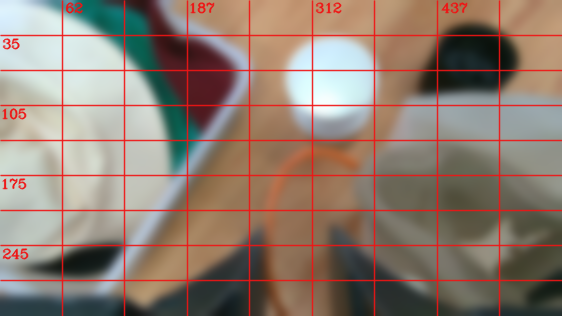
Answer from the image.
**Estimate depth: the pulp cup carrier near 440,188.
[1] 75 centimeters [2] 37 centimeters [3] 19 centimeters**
[3] 19 centimeters

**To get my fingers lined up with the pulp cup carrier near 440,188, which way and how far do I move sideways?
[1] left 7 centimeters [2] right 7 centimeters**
[2] right 7 centimeters

